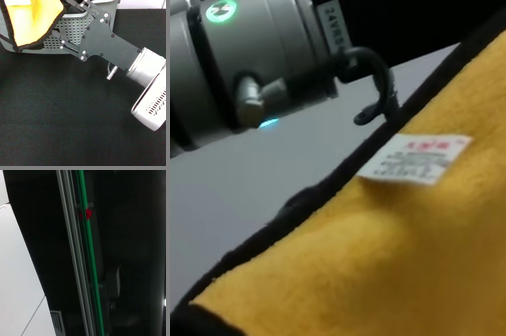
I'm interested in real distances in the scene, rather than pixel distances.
Distance of pixel column 246, row 233 relative to pixel column 268, row 152?

84 mm

Distance of pixel column 191, row 278 relative to pixel column 194, row 268?

9 mm

Distance of pixel column 206, row 185 relative to pixel column 211, row 258?

73 mm

How far off is pixel column 226, row 148 from whoever took this picture?

654 mm

Estimate how far from the lens pixel column 211, row 258 is.

665 mm

